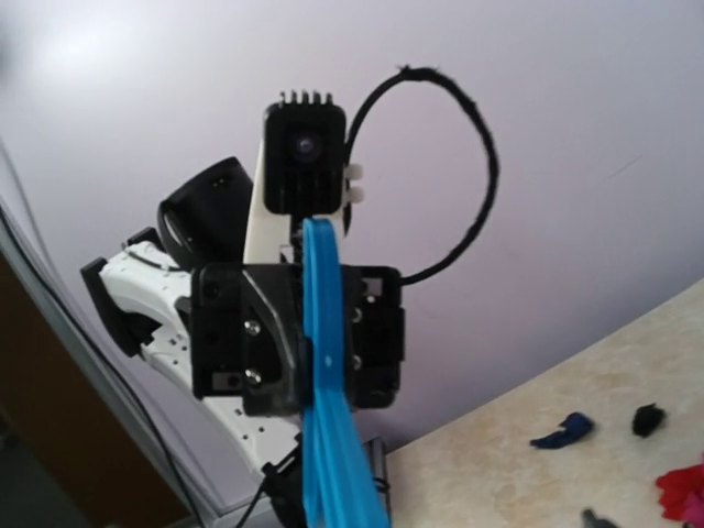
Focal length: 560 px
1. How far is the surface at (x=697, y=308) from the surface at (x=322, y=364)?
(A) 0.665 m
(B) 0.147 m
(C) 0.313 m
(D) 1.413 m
A
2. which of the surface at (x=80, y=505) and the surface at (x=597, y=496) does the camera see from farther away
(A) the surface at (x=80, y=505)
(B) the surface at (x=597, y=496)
A
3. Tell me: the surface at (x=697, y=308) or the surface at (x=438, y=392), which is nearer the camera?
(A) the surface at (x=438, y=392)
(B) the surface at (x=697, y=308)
B
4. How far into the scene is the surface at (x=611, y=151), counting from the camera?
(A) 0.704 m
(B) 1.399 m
A
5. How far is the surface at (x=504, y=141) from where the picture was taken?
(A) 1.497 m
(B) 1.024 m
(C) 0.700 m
C
